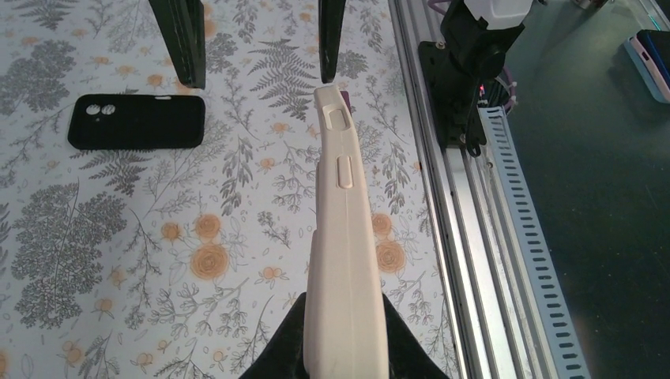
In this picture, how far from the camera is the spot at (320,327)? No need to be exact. ~6 centimetres
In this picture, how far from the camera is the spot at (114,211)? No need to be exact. ~38 centimetres
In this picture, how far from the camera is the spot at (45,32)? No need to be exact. ~47 centimetres
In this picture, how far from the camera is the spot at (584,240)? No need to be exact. ~45 centimetres
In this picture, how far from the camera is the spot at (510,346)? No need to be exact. ~38 centimetres
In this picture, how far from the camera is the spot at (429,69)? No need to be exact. ~53 centimetres
